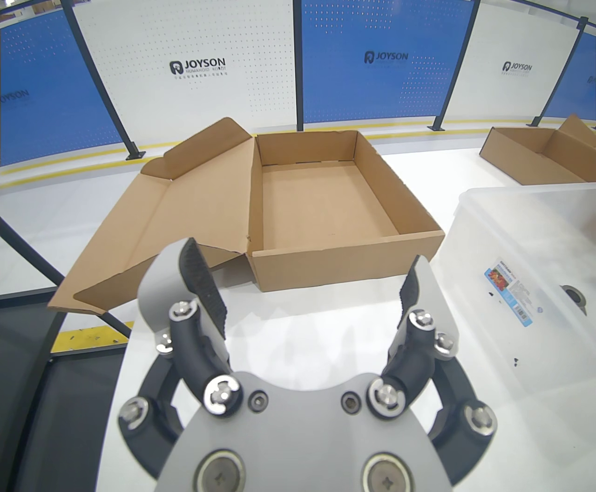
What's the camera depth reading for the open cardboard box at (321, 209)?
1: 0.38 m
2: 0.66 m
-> 1
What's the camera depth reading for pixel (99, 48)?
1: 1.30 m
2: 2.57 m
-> 1
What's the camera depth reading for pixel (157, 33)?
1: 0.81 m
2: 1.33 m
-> 2
